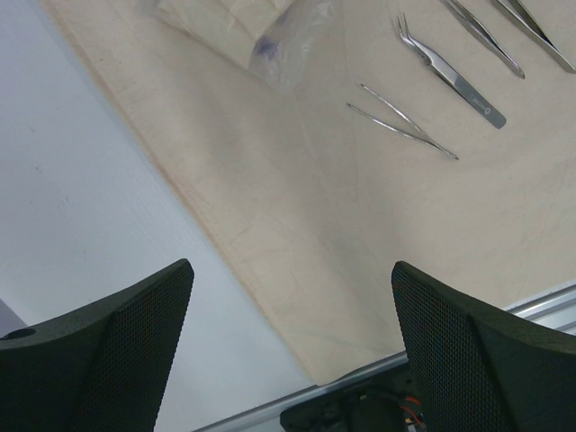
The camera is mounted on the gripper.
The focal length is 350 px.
Q: How far apart are the jaw tips and the tweezers near (425, 139)? No need to be exact. Reply in plain English.
A: The fingertips are 0.18 m from the tweezers near (425, 139).
Q: I'm aiming for the cloth near (310, 197): left or right from here? Reply in plain English.
A: Hmm, right.
Q: fingertips to the cloth near (310, 197), forward component along the gripper's pointing direction only? No need to be exact. Reply in plain English.
A: Looks like 0.12 m.
